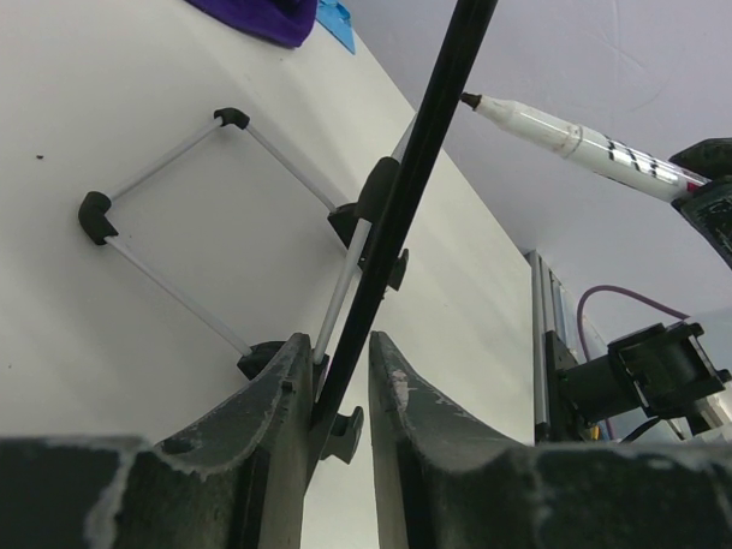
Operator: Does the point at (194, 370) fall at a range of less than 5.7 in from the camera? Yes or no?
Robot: No
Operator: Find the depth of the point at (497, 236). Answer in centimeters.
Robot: Approximately 71.3 cm.
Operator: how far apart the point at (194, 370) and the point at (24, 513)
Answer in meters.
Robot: The distance is about 0.207 m.
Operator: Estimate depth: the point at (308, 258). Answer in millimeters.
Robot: 339 mm, roughly.
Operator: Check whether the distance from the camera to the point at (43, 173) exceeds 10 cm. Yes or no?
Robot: Yes
